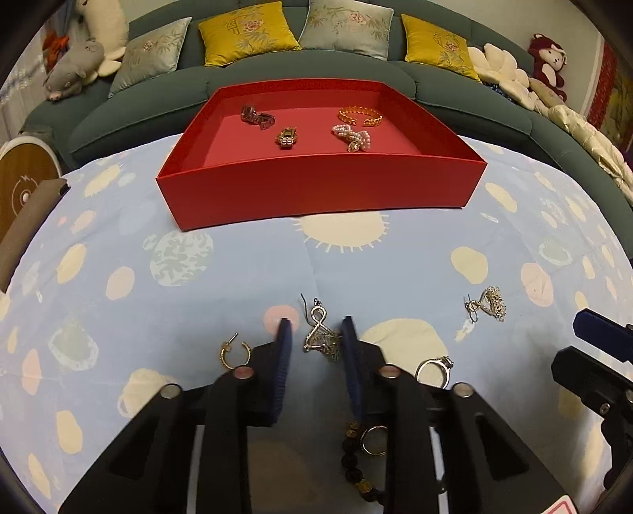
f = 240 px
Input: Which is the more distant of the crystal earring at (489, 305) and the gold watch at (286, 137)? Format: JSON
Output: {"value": "gold watch"}
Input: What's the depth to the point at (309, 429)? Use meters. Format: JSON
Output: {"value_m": 0.097}
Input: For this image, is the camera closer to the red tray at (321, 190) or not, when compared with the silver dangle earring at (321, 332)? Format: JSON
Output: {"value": false}
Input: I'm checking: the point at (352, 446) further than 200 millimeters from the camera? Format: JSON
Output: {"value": false}
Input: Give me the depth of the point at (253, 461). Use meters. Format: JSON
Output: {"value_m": 0.085}
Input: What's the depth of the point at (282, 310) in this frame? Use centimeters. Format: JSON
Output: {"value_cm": 13.2}
